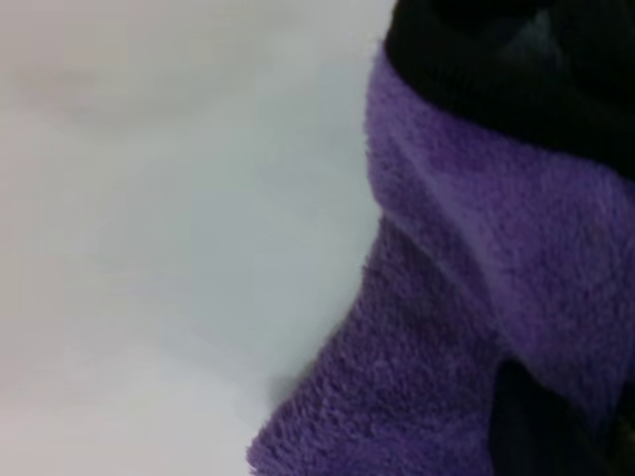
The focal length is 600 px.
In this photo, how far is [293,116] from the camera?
0.421 ft

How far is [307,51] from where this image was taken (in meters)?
0.125

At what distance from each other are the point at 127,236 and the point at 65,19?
5.1 cm

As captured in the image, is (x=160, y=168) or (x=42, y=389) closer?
(x=160, y=168)

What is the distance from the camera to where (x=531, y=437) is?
9.6cm

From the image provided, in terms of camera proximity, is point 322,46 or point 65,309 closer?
point 322,46

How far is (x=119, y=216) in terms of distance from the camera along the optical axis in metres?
0.144

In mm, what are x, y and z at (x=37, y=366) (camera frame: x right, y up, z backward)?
(-70, -31, -155)

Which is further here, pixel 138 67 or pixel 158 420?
pixel 158 420

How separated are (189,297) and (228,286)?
0.010 m

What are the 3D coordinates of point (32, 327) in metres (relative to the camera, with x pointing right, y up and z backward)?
(-0.070, -0.021, -0.153)

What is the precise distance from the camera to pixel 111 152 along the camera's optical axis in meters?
0.140

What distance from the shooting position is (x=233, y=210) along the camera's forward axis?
13.4 cm

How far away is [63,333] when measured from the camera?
0.153 meters

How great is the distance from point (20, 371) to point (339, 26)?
0.116 meters

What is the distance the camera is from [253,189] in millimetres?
133

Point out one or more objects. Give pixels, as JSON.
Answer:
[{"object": "rag", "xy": [447, 337]}]
